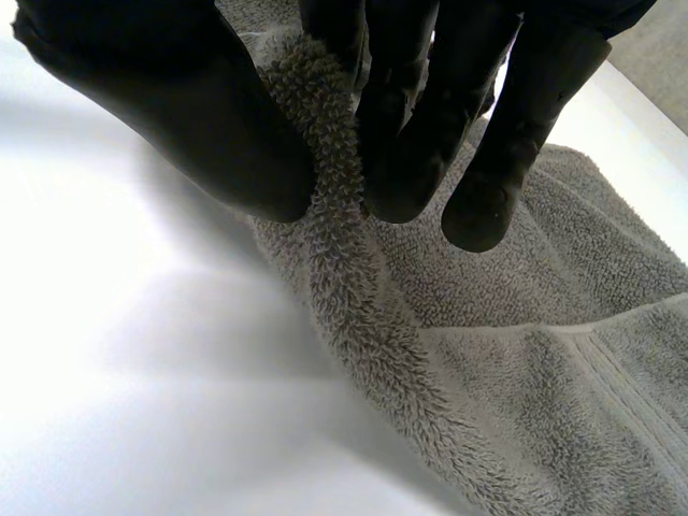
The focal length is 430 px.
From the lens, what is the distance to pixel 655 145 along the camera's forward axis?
54.6cm

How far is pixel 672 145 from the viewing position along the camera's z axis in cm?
57.5

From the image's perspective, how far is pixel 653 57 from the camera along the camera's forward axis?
70.0cm

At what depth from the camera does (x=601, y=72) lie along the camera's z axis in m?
0.689

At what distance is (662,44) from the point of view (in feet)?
2.261

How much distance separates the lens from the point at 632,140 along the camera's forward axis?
52.5cm
